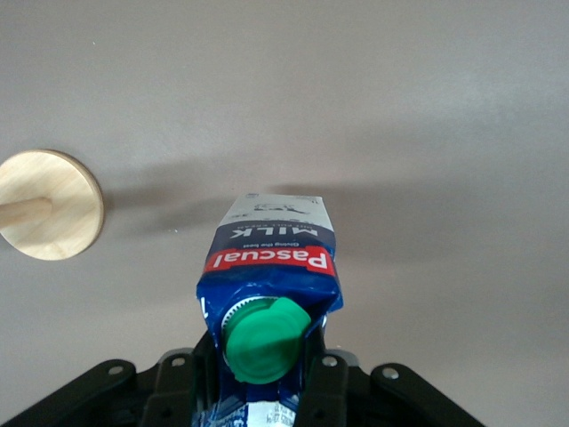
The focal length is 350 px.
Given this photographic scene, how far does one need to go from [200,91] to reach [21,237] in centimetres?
25.2

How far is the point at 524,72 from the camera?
1.131 ft

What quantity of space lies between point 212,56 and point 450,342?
412mm

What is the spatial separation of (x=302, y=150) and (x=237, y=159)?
6.9cm

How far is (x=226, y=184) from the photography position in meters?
0.369

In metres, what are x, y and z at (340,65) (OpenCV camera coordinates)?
(0.053, -0.153, 0.345)

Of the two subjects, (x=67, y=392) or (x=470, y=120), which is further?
(x=470, y=120)

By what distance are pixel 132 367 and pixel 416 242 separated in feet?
1.081

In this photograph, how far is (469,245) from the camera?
1.244 feet

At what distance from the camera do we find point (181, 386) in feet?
0.325

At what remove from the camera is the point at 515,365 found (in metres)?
0.407

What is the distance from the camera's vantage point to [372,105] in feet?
1.156

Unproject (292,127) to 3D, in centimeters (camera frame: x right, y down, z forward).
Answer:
(0.6, -9.3, 35.7)

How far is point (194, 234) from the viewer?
1.247 feet

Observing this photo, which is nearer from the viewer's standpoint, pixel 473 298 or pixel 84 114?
pixel 84 114

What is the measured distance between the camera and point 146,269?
1.275ft

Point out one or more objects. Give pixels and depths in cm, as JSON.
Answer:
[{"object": "carton", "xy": [270, 266], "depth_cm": 13.4}]

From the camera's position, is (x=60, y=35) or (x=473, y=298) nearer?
(x=60, y=35)
